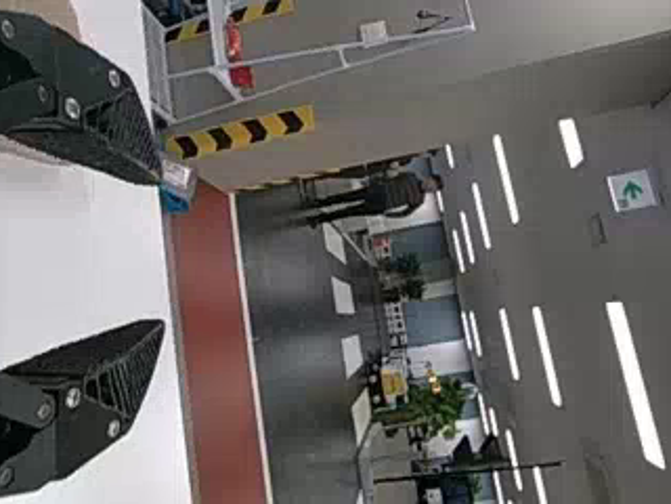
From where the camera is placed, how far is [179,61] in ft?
7.827

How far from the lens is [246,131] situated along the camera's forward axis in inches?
90.63

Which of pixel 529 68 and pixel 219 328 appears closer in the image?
pixel 529 68

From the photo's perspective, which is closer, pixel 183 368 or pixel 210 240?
pixel 183 368

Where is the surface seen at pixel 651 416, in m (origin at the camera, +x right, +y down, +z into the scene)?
(2.372, 1.239, 3.453)

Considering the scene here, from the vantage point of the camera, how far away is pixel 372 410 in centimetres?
830.4

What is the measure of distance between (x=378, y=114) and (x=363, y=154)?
47.8 centimetres

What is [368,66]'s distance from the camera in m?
2.185

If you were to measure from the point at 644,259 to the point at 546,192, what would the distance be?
192.9cm

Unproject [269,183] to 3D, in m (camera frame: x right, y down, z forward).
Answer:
(-0.469, -0.482, 3.210)

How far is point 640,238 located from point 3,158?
3.641 metres

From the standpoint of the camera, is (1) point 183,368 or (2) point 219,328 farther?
(2) point 219,328

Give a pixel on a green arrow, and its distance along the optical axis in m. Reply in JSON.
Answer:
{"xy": [632, 190], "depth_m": 2.780}

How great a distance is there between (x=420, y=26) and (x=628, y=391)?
3.443m

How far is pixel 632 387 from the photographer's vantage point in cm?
362.0

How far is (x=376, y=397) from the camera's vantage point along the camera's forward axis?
8658 millimetres

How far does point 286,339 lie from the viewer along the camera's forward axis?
4.021 m

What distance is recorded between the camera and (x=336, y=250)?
7.786 m
